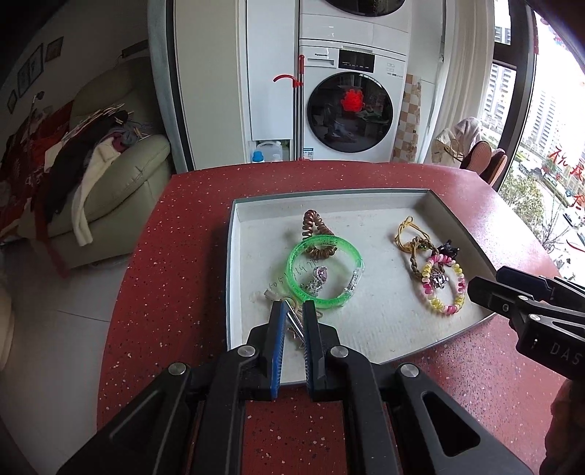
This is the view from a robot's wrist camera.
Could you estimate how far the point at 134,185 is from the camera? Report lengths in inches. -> 24.5 in
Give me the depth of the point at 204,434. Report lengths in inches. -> 1.5 in
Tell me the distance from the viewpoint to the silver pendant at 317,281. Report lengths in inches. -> 8.2 in
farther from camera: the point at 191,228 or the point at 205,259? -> the point at 191,228
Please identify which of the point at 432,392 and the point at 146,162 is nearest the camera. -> the point at 432,392
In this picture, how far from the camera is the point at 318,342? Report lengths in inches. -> 3.3 in
